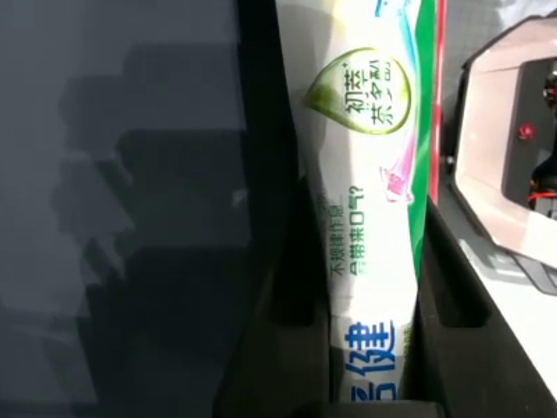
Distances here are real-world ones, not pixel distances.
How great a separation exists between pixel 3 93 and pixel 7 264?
5.9 centimetres

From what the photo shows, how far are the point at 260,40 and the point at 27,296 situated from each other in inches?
4.70

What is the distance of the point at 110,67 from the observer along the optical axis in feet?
0.53

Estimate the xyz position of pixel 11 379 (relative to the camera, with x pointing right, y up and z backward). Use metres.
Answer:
(-0.092, -0.060, -0.169)

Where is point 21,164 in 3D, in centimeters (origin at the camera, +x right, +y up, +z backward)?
(-8.8, 1.5, -16.7)

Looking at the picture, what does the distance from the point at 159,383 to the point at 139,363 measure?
0.39 inches

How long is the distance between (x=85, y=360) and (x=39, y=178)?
0.07m

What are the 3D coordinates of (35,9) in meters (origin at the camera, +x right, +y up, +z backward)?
(-0.083, 0.069, -0.166)

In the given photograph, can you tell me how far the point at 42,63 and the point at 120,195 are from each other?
53 millimetres

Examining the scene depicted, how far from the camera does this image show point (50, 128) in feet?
0.54

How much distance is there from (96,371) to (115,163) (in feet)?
0.24

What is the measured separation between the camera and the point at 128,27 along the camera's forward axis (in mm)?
160

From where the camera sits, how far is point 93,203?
164 mm

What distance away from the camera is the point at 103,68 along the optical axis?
0.530ft

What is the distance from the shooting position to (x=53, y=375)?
0.17m

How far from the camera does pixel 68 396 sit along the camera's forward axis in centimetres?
16.6

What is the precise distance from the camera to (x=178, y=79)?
0.16 m

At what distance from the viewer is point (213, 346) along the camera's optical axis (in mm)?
170
